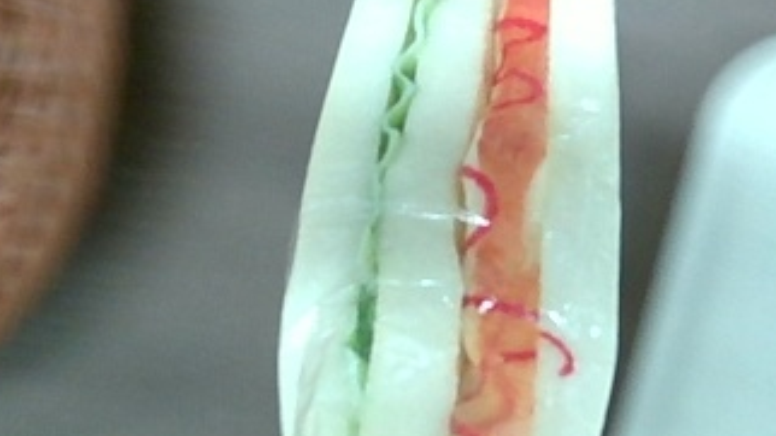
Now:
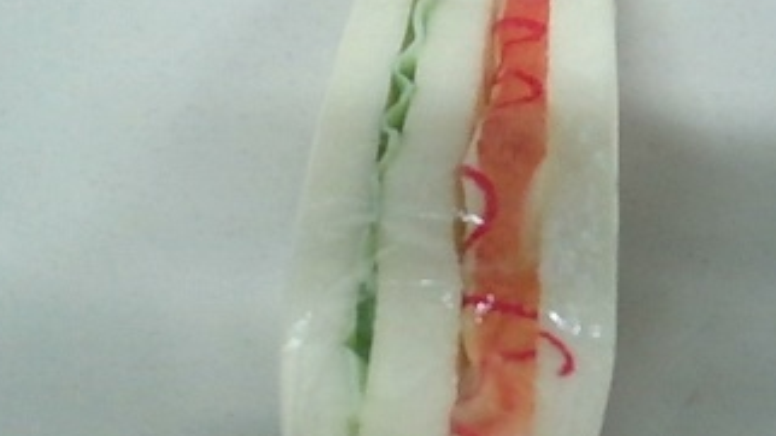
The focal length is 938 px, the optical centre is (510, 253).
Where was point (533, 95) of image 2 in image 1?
moved
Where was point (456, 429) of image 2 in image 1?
moved
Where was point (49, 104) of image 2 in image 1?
out of view
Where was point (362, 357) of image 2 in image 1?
moved
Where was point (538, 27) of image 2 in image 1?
moved
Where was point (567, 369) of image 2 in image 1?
moved
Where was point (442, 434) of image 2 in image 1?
moved
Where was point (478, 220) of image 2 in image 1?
moved
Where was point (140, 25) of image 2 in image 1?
out of view
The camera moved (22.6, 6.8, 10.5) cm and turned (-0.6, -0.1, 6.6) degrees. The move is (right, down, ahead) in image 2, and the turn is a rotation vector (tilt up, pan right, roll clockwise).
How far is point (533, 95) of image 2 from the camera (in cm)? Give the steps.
In image 1: it moved, so can't triangulate
Depth ~ 15.3 cm
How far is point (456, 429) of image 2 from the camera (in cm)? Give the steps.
In image 1: it moved, so can't triangulate
Depth ~ 12.6 cm
